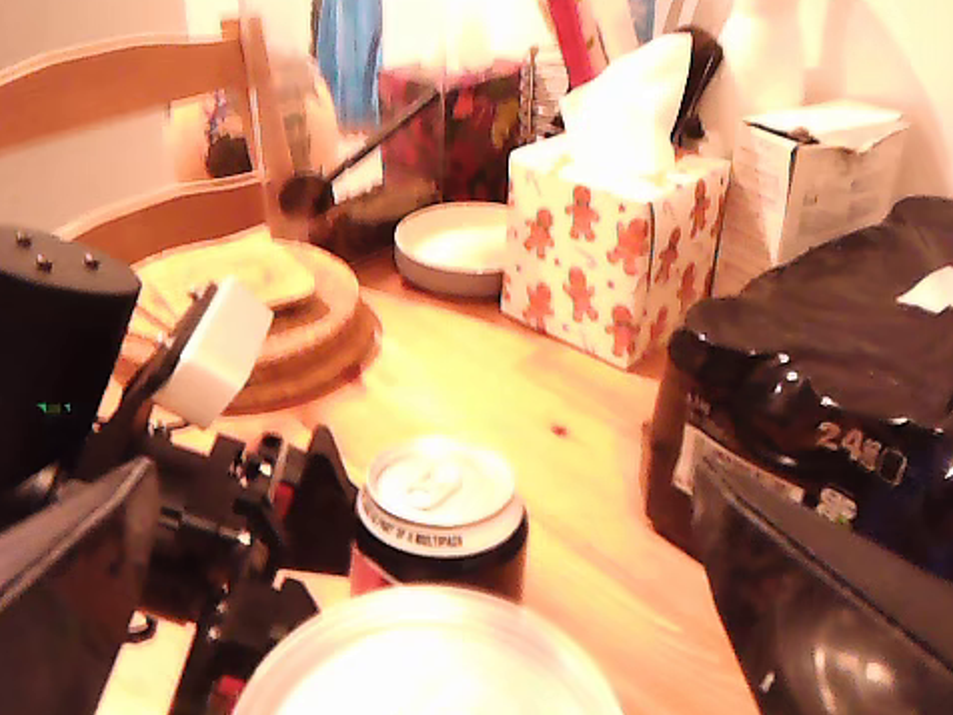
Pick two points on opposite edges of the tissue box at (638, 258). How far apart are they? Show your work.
Physical size ≈ 13.8 cm
Edges: (508, 239), (712, 269)
Size in pixels = √((712 - 508)² + (269 - 239)²) = 206 px
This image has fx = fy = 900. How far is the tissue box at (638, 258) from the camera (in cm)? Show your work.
Distance = focal length · physical size / size in pixels = 900 · 13.8 / 206 = 60.3 cm
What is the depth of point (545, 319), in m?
0.626
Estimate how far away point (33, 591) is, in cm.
9.6
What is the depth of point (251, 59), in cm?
75.0
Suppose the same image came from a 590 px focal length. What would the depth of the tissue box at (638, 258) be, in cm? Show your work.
Distance = focal length · physical size / size in pixels = 590 · 13.8 / 206 = 39.5 cm
